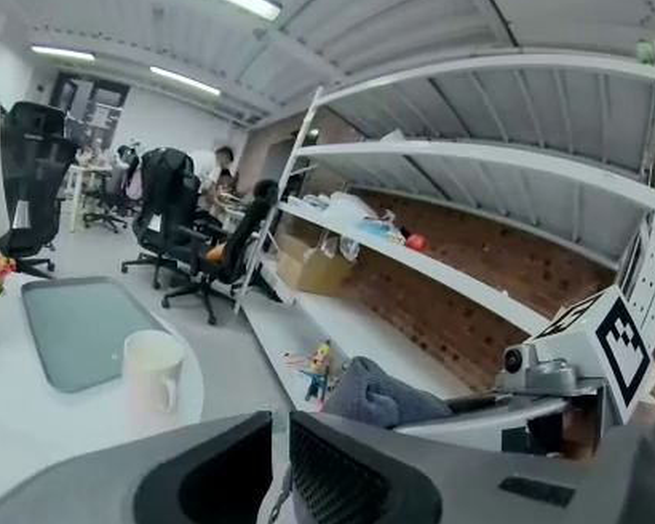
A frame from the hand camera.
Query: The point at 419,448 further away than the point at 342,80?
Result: No
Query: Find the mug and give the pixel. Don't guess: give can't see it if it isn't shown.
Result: 154,371
